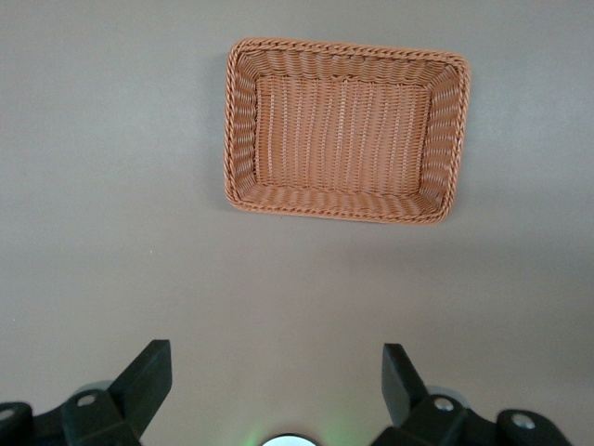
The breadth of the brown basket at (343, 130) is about 9.6in.
